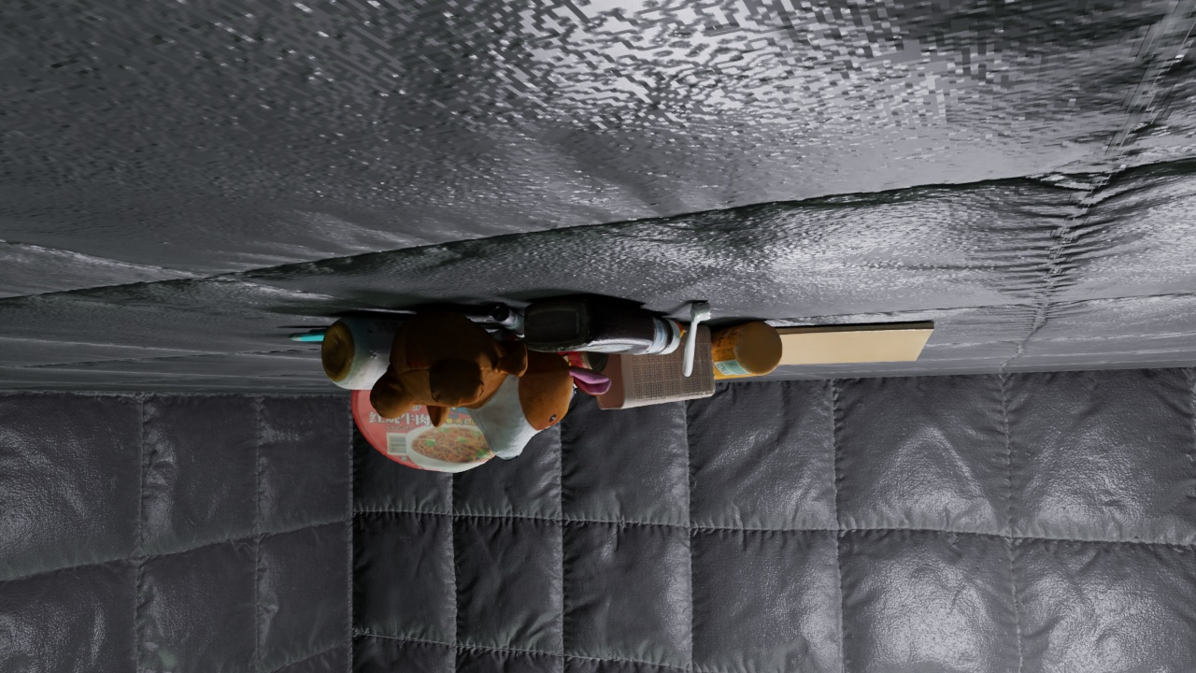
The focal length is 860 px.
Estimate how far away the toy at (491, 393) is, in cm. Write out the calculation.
Edge pixels: (411, 316), (603, 392)
Real size ~ 18.8 cm
Size in pixels = sqrt((603 - 411)**2 + (392 - 316)**2) = 206 px
Depth = focal length * real size / size in pixels = 860 * 18.8 / 206 = 78.5 cm
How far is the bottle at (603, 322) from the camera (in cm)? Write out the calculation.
Edge pixels: (523, 323), (682, 329)
Real size ~ 14.2 cm
Size in pixels = sqrt((682 - 523)**2 + (329 - 323)**2) = 159 px
Depth = focal length * real size / size in pixels = 860 * 14.2 / 159 = 76.8 cm
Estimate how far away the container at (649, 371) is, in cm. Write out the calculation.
Edge pixels: (596, 398), (715, 382)
Real size ~ 13.1 cm
Size in pixels = sqrt((715 - 596)**2 + (398 - 382)**2) = 120 px
Depth = focal length * real size / size in pixels = 860 * 13.1 / 120 = 93.9 cm
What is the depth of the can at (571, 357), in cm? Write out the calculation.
Edge pixels: (487, 329), (608, 360)
Real size ~ 13.2 cm
Size in pixels = sqrt((608 - 487)**2 + (360 - 329)**2) = 125 px
Depth = focal length * real size / size in pixels = 860 * 13.2 / 125 = 90.8 cm
